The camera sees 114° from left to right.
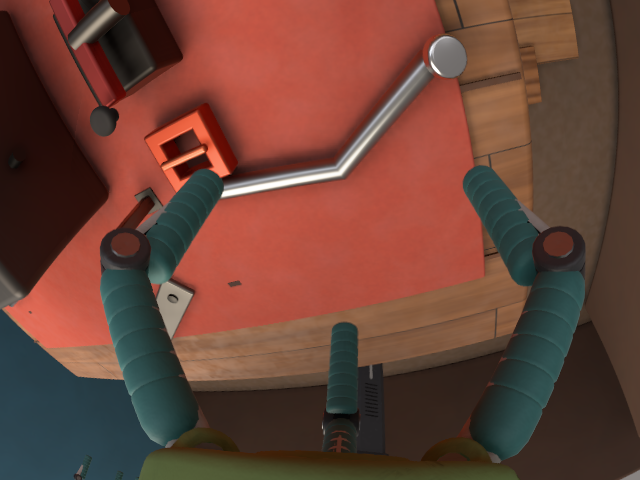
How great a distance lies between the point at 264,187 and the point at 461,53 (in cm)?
19.5

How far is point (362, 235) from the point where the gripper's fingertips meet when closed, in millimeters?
205

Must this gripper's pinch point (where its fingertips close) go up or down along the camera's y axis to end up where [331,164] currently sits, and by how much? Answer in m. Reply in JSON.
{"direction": "up", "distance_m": 0.064}

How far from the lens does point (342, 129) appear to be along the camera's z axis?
0.262m

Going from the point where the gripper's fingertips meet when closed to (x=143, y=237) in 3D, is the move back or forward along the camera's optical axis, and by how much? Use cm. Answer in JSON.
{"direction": "back", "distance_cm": 5.4}

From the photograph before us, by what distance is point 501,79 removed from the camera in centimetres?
21.9

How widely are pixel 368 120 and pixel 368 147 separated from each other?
0.022 metres

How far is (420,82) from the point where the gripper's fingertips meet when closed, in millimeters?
157

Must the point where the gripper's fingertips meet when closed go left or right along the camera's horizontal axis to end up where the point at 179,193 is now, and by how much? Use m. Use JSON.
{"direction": "left", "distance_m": 0.055}

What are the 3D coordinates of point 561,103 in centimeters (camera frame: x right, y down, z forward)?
(88.0, -49.8, 86.9)

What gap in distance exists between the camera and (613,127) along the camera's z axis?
0.869 m

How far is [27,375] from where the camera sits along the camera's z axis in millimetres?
1038

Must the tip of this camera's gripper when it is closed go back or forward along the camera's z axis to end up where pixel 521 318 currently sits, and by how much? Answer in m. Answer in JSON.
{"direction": "back", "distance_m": 0.070}

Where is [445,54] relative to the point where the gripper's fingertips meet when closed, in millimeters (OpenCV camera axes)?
(76, -127, 53)

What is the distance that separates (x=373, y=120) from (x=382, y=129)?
1.0 cm

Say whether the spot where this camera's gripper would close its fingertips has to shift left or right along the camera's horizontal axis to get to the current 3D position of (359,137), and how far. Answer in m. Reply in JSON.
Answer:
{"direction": "right", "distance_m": 0.022}

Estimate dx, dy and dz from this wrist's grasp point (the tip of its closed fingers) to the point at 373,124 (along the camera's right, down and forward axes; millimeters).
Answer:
(32, -90, 107)

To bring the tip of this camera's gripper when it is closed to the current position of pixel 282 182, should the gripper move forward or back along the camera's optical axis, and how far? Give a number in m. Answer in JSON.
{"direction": "forward", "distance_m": 0.145}

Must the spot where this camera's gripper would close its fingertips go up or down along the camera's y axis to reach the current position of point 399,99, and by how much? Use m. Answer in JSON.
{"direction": "up", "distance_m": 0.106}

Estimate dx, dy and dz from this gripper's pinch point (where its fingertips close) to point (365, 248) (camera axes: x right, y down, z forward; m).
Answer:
(0.039, 0.009, 0.212)
